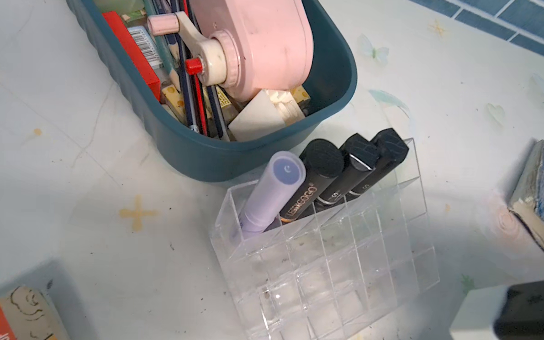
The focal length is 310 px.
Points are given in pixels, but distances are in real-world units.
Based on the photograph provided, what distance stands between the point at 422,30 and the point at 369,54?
12.5 cm

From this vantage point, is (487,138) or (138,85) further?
(487,138)

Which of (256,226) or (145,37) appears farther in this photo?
(145,37)

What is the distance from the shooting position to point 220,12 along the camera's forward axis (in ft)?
0.724

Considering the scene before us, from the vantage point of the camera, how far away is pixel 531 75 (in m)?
0.515

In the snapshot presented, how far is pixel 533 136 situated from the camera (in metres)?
0.436

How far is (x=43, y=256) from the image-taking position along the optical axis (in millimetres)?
175

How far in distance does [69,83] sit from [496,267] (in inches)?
16.02

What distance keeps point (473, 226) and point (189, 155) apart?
295mm

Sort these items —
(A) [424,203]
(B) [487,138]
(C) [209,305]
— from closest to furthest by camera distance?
(C) [209,305] → (A) [424,203] → (B) [487,138]

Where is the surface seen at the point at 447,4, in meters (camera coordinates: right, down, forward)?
(0.254, -0.218, 0.487)

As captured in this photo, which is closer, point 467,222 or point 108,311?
point 108,311

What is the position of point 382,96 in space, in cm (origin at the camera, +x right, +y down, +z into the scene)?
(12.3, -7.3, 35.6)

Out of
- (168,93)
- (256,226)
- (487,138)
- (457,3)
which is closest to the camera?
(256,226)

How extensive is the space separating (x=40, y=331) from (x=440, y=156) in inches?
14.60

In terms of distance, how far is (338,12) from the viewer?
0.399 metres

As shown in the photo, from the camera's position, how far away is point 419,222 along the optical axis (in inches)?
11.43

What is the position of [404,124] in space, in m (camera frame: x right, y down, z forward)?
(0.145, -0.043, 0.346)

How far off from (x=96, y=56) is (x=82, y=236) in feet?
0.436

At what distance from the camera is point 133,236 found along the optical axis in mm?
197

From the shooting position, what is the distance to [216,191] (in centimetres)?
23.1

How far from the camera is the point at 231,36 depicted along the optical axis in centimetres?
21.5

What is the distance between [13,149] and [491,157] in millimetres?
464
